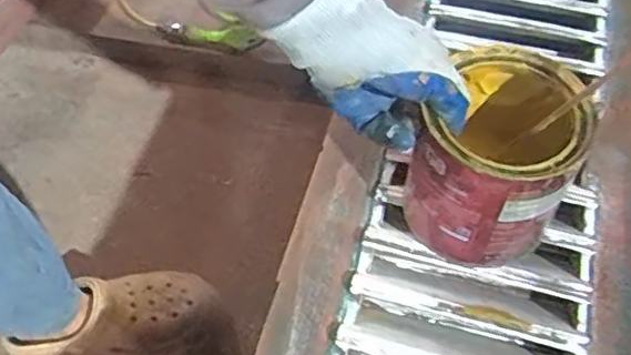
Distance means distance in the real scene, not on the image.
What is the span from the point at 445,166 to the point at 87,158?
75.3 cm

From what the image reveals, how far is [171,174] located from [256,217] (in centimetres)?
15.1

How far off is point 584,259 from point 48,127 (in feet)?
2.860

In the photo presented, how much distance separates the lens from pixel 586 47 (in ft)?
2.141

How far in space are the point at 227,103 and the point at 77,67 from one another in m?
0.283

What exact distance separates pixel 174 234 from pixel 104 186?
0.471 ft

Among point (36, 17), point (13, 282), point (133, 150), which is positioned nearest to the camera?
point (13, 282)

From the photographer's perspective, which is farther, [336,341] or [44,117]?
[44,117]

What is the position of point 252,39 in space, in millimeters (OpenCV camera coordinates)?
(-99, -217, 1077)

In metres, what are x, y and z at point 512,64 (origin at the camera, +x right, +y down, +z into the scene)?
(0.139, -0.079, 0.483)

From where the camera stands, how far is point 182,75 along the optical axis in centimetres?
111.5

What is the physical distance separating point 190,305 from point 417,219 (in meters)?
0.380

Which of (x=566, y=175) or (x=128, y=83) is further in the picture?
(x=128, y=83)

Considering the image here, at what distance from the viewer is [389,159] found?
570mm

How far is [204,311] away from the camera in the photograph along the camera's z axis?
0.827m

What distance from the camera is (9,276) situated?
0.685m

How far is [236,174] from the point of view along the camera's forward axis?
1027 millimetres

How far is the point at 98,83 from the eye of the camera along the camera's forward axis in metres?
1.147

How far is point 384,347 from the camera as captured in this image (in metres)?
0.475

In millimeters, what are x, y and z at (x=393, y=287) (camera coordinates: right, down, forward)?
(57, 81, 503)

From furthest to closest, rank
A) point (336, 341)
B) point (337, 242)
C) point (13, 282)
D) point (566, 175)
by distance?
point (13, 282), point (337, 242), point (336, 341), point (566, 175)

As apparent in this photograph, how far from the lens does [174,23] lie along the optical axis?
3.603ft
